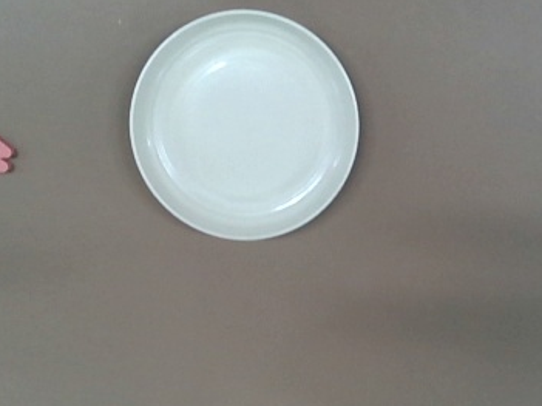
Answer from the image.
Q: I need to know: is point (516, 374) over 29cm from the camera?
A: yes
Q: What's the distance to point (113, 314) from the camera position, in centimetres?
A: 59.2cm
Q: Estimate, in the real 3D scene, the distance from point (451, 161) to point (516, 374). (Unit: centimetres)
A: 23.3cm
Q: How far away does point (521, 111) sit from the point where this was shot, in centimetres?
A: 53.4cm
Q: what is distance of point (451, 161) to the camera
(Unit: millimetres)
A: 546mm
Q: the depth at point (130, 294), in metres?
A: 0.586m
